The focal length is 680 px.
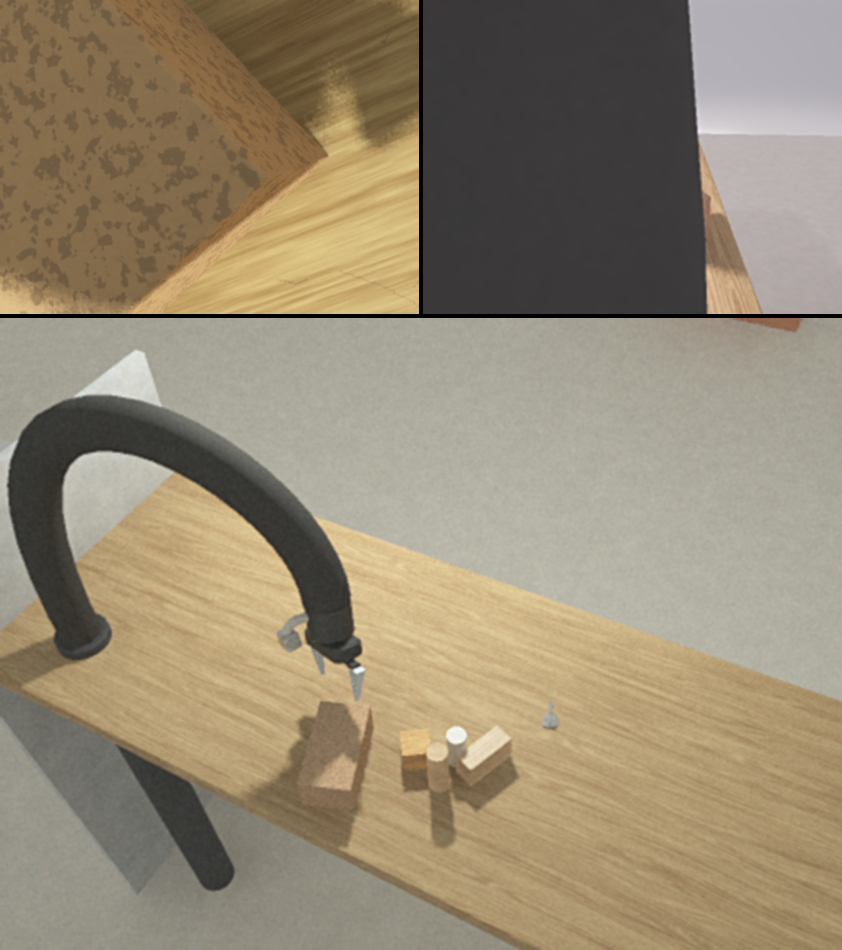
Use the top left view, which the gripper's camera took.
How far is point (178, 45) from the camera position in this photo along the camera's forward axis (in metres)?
0.130

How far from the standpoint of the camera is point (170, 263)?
0.115 m

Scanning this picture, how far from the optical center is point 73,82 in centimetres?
11.9

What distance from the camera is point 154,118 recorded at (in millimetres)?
115

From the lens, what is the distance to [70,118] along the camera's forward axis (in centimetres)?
12.0

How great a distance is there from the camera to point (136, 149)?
116 mm

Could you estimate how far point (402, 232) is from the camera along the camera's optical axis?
15.8 cm

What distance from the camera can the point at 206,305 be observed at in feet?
0.576

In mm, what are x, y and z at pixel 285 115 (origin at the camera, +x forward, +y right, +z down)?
(159, 18, -10)

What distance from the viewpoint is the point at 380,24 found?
157 millimetres

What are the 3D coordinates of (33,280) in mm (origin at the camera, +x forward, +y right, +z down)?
(124, -31, 22)

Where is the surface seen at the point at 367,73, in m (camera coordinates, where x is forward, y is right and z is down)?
(0.159, 0.037, -0.020)
